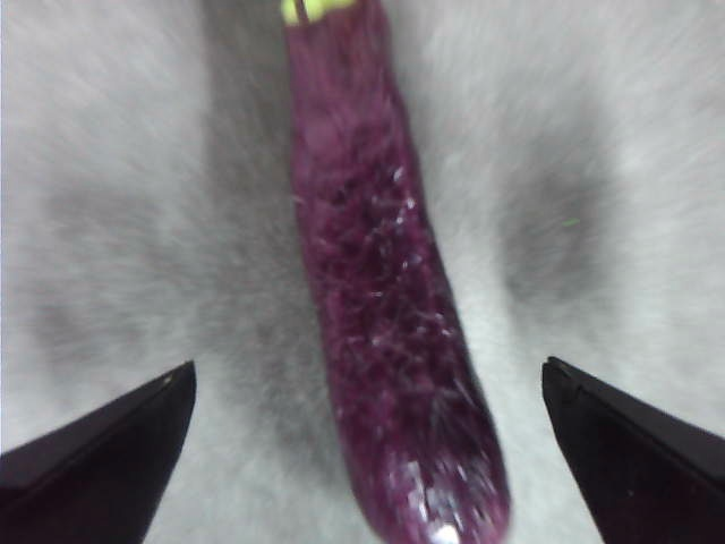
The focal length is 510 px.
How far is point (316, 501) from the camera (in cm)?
16.0
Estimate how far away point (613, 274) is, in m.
0.165
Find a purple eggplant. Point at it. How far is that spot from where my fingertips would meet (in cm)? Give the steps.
Where the fingertips would meet: at (370, 376), depth ≈ 13.3 cm
Purple eggplant: at (421, 452), depth ≈ 12.6 cm
Forward = object depth - fingertip depth = 12.6 - 13.3 = -0.7 cm
Right of the fingertips ≈ 1.3 cm
Down from the fingertips ≈ 1.7 cm
Straight-line distance = √(forward² + right² + down²) = √((-0.7)² + 1.3² + 1.7²) = 2.3 cm
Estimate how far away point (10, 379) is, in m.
0.152
